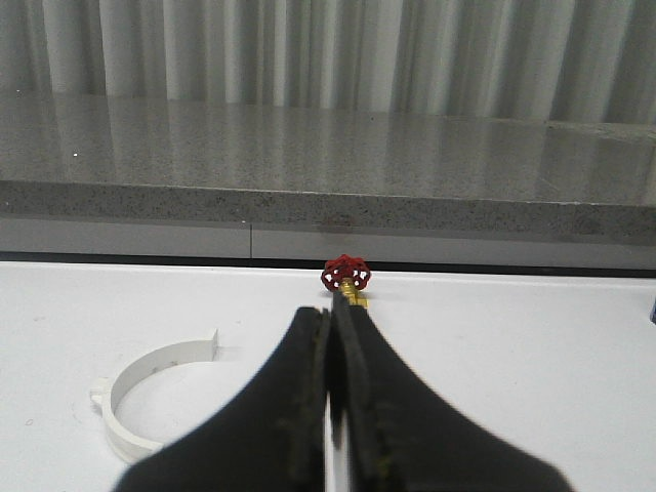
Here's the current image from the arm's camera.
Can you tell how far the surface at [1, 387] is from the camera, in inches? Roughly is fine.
I'd estimate 15 inches.

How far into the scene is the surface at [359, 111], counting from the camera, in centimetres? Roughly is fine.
114 centimetres, roughly.

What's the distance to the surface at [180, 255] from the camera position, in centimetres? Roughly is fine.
Estimated at 60 centimetres.

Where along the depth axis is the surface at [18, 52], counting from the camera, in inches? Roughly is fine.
Looks like 44 inches.

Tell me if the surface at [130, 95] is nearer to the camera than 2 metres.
yes

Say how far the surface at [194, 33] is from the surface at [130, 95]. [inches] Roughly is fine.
About 8 inches apart.

